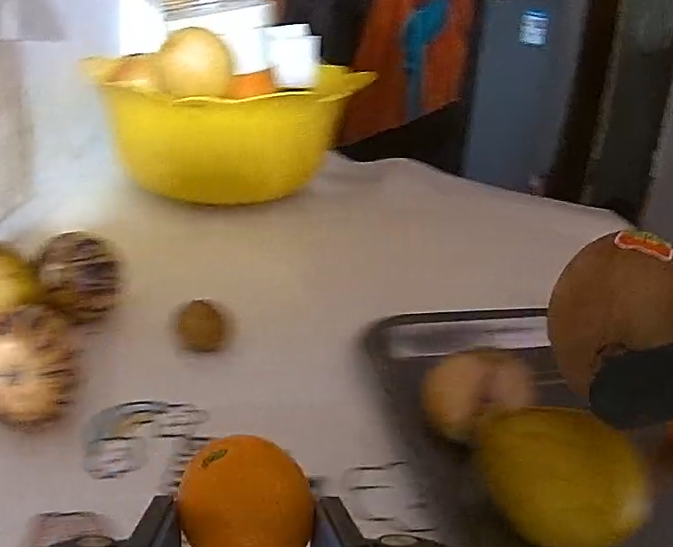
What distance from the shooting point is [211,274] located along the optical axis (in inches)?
15.80

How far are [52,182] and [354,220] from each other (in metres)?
0.23

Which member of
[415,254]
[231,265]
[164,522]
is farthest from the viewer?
[415,254]

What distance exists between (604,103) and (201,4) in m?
2.17

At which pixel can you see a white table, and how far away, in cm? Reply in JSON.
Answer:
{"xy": [417, 237], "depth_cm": 48.9}

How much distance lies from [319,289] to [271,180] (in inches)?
4.57

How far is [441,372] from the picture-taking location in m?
0.29

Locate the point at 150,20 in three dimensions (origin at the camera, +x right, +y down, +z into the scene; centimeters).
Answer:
(-15.6, -22.8, 54.0)

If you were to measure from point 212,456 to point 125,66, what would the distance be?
1.330ft

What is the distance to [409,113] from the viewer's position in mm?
1182

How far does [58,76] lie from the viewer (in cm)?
44.4

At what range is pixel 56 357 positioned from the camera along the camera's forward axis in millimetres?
245

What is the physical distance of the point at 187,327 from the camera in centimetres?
32.3

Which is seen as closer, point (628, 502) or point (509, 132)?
point (628, 502)

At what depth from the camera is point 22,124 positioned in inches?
15.47

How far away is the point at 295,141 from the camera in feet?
1.53

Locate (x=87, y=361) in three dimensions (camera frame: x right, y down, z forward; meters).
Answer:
(-0.122, 0.042, 0.308)

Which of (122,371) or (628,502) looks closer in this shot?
(628,502)
